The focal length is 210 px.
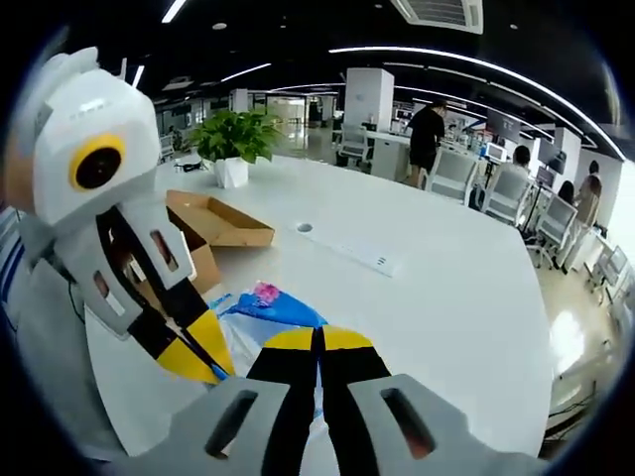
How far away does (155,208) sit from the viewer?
3.71 inches

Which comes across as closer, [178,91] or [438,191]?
[438,191]

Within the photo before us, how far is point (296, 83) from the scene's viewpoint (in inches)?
201.86

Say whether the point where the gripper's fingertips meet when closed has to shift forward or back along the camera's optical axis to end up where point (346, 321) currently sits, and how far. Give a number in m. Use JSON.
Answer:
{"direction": "forward", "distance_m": 0.180}

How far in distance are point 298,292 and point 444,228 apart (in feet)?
1.600

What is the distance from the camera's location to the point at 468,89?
3416mm

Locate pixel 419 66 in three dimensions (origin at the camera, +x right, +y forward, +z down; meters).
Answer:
(2.375, 3.318, -3.949)

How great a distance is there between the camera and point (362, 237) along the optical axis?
51.2 cm

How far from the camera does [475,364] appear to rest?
0.695 ft

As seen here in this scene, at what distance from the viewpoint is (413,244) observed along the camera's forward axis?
491mm

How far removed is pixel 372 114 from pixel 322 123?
1.574 m

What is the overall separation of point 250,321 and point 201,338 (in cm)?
4.6

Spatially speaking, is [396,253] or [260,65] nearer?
[396,253]

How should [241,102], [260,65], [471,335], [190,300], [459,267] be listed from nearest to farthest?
[190,300], [471,335], [459,267], [260,65], [241,102]

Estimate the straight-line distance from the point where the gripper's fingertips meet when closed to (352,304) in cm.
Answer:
22.4

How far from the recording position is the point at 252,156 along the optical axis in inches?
28.27

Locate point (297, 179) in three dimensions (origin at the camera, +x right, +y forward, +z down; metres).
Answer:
(-0.091, 0.863, -0.227)

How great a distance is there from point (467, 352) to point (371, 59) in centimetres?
570.8

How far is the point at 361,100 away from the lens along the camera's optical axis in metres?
4.557

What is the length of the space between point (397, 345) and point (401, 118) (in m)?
6.334

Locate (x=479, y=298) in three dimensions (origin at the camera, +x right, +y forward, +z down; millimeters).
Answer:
(339, 328, 138)

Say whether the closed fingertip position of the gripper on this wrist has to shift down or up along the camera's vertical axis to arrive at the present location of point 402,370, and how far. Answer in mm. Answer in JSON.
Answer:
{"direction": "down", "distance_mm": 137}

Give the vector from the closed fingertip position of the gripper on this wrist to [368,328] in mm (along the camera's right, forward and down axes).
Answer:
(67, 169, 94)

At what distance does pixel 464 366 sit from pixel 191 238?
0.544 m

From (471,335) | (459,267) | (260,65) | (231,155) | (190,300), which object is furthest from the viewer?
(260,65)

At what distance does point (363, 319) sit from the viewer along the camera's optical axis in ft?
1.022

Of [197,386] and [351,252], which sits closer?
[197,386]
